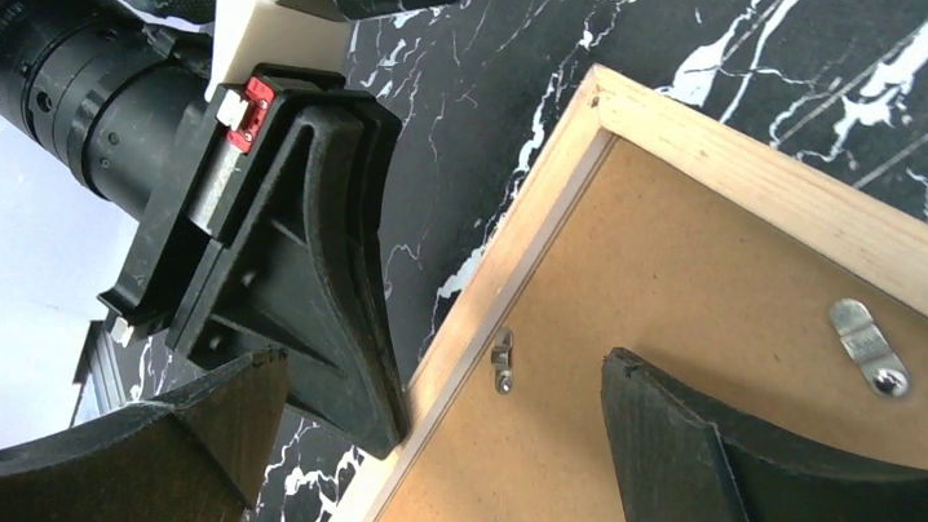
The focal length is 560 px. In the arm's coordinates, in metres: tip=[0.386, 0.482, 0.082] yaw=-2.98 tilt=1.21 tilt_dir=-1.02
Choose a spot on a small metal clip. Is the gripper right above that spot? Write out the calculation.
Small metal clip: at (865, 344)
Where the gripper would land: (548, 363)
Error right in the picture: about 0.087 m
Error up in the picture: about 0.001 m
Picture right, in the arm's axes = (cos(yaw), sin(yaw)) = (cos(-2.98), sin(-2.98)) = (-0.987, -0.161)
Picture up, in the arm's axes = (-sin(yaw), cos(yaw)) = (0.161, -0.987)
Move = error right * picture right + error up * picture up = 0.087 * (-0.987, -0.161) + 0.001 * (0.161, -0.987) = (-0.086, -0.015) m
New position = tip + move = (0.386, 0.482) + (-0.086, -0.015) = (0.300, 0.467) m
Length of the move = sqrt((-0.086)^2 + (-0.015)^2) = 0.087 m
Lined up (within 0.02 m)? 0.087 >= 0.02, so no
